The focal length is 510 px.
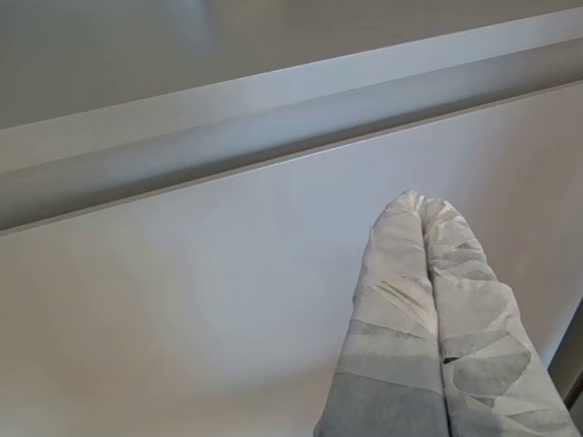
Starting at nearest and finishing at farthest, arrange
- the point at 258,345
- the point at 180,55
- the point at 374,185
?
1. the point at 180,55
2. the point at 374,185
3. the point at 258,345

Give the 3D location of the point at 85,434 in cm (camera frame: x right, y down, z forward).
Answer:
(-13.8, 14.7, 37.3)

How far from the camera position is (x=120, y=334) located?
1.045ft

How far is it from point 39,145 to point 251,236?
112mm

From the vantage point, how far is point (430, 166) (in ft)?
1.013

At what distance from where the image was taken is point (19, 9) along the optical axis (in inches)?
11.09

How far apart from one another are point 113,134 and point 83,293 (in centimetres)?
9.8

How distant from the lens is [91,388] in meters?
0.344

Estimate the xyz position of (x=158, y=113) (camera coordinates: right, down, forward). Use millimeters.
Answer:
(-55, -45, 236)

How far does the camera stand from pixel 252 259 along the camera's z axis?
0.313m

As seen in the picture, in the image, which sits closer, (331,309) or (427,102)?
(427,102)

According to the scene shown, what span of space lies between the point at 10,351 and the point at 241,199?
0.486 feet

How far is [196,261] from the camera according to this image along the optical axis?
0.300 m

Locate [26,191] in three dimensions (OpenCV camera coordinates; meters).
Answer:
(-0.115, -0.012, 0.251)

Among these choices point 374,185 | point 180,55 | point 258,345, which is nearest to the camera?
point 180,55

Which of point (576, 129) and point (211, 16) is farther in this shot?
point (576, 129)

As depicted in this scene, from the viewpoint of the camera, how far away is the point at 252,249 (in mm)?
307

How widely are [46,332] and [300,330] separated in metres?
0.158

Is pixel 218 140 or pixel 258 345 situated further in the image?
pixel 258 345

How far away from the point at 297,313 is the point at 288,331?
19 millimetres

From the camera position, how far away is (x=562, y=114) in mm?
316

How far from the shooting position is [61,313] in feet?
0.965

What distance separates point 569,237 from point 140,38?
0.366 metres
